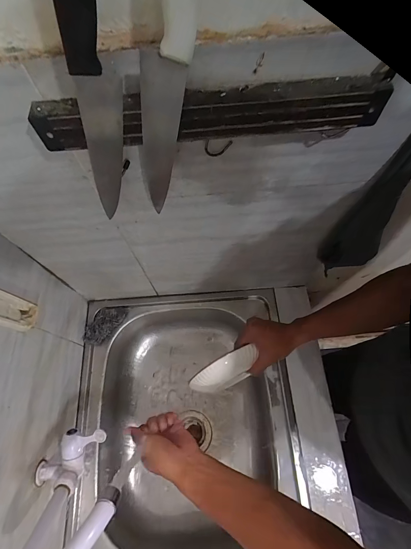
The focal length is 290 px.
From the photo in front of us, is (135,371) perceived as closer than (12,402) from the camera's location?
No

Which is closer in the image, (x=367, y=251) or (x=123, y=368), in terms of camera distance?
(x=367, y=251)

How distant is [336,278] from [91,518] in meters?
0.698

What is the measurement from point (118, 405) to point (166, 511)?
10.41 inches

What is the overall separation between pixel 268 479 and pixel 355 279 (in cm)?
52.1

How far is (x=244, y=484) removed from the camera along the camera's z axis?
0.404 metres

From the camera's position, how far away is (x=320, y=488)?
0.593 meters

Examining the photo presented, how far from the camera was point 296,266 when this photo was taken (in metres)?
0.642

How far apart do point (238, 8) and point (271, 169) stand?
191 mm

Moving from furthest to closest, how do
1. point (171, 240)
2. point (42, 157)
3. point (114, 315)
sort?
1. point (114, 315)
2. point (171, 240)
3. point (42, 157)

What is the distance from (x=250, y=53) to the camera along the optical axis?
0.824ft

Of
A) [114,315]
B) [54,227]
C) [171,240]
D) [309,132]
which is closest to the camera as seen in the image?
[309,132]

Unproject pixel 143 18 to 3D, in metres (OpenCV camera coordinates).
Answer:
(-0.049, -0.199, 0.223)

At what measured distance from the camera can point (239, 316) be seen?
0.761 meters

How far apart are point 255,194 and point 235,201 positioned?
30 millimetres

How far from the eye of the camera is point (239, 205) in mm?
439

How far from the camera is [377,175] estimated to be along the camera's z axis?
1.301 feet

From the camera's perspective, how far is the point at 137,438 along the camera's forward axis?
0.503 meters

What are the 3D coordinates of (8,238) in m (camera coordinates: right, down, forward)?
(-0.328, -0.061, 0.478)

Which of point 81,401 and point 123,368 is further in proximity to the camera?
point 123,368

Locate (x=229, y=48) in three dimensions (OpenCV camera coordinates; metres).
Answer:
(0.020, -0.191, 0.243)

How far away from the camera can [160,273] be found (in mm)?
642

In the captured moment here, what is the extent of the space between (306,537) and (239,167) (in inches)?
17.79
